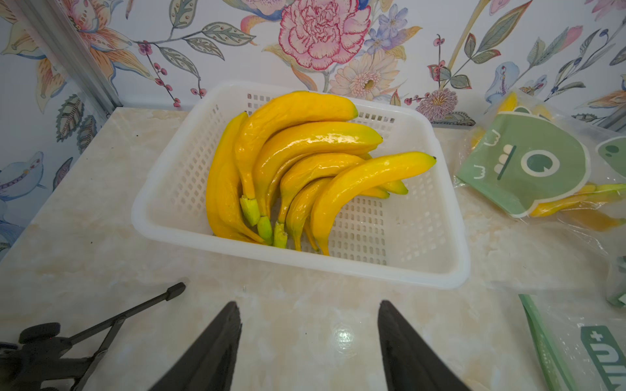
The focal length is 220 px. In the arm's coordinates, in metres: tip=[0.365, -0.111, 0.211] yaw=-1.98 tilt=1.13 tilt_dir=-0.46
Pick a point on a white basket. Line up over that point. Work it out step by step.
White basket: pixel (339, 267)
Where the gripper would land: (292, 348)
Offset right in the picture ≈ 0.037 m
Offset up in the picture ≈ 0.052 m
Picture right, in the arm's axes = (cos(yaw), sin(yaw)) = (cos(-1.98), sin(-1.98)) = (-0.398, -0.917)
Picture up, in the arm's axes = (-sin(yaw), cos(yaw)) = (0.917, -0.398)
Move = offset right · picture right + offset up · picture up = 0.037 · (-0.398, -0.917) + 0.052 · (0.917, -0.398) = (0.033, -0.055) m
Target = tip + move = (0.365, -0.111) + (0.033, -0.055) = (0.398, -0.166) m
Distance to move = √(0.033² + (-0.055)²) = 0.064 m
Lined up before moving (within 0.02 m)? 0.064 ≥ 0.02, so no
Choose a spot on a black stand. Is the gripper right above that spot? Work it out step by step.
Black stand: pixel (102, 325)
Where the gripper would land: (292, 348)
Offset right in the picture ≈ -0.177 m
Offset up in the picture ≈ 0.014 m
Picture right, in the arm's axes = (cos(yaw), sin(yaw)) = (cos(-1.98), sin(-1.98)) = (-0.398, -0.917)
Picture up, in the arm's axes = (-sin(yaw), cos(yaw)) = (0.917, -0.398)
Move = offset right · picture right + offset up · picture up = -0.177 · (-0.398, -0.917) + 0.014 · (0.917, -0.398) = (0.083, 0.157) m
Target = tip + move = (0.365, -0.111) + (0.083, 0.157) = (0.448, 0.046) m
Distance to move = √(0.083² + 0.157²) = 0.178 m
Lined up (within 0.02 m)? 0.178 ≥ 0.02, so no
